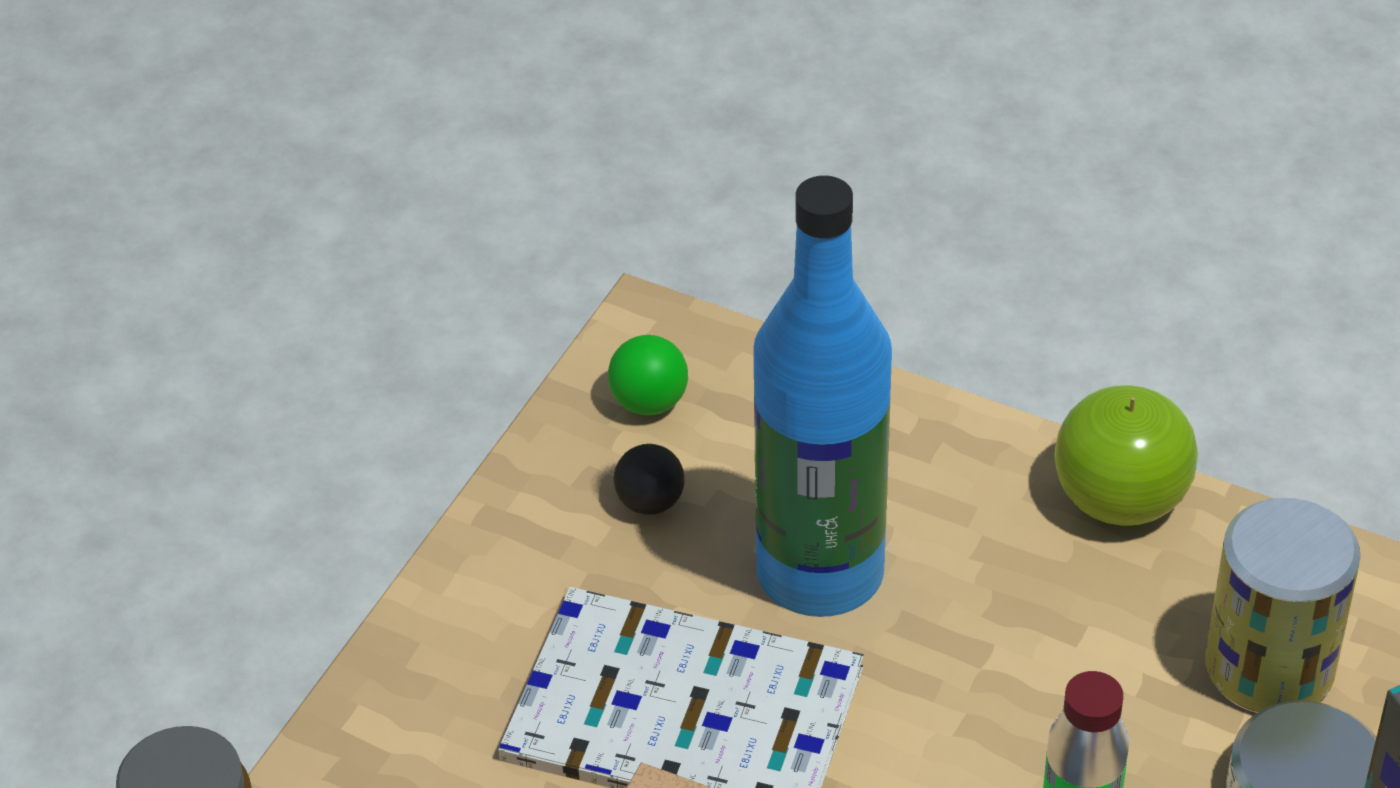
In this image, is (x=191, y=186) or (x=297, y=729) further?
(x=191, y=186)

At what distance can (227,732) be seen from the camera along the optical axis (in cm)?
267.9

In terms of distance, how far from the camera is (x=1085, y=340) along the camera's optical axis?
299.1 cm

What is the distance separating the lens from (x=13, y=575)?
2812 mm

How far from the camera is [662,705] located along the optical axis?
168.5 cm

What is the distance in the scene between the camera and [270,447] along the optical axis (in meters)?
2.916

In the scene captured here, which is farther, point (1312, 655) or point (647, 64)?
point (647, 64)

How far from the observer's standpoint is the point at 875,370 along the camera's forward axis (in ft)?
5.288

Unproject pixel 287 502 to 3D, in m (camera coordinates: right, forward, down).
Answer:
(-0.397, 2.867, 0.104)

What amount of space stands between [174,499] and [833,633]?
128.2 centimetres

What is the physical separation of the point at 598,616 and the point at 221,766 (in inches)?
11.45

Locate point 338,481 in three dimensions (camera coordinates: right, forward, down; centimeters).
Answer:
(-35.0, 288.4, 8.5)

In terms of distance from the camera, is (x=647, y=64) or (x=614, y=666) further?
(x=647, y=64)

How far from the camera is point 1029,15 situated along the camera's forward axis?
3.340 m

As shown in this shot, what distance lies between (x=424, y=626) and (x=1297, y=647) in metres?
0.501

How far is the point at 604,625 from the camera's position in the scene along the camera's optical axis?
172.6cm

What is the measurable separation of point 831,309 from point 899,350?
55.45 inches
